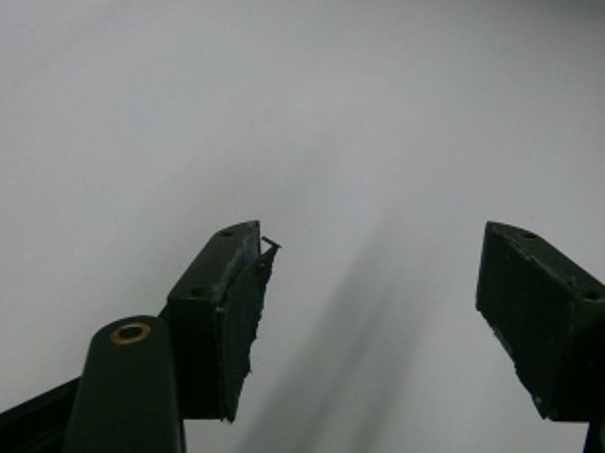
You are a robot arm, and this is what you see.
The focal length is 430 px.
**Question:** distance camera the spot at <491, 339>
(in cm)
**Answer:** Estimated at 17 centimetres.

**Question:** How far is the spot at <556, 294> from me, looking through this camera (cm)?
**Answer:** 7 centimetres or so.

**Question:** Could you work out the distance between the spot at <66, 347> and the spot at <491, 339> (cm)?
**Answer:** That's roughly 16 centimetres.

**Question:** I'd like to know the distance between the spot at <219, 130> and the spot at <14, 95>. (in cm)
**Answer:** Estimated: 10 centimetres.

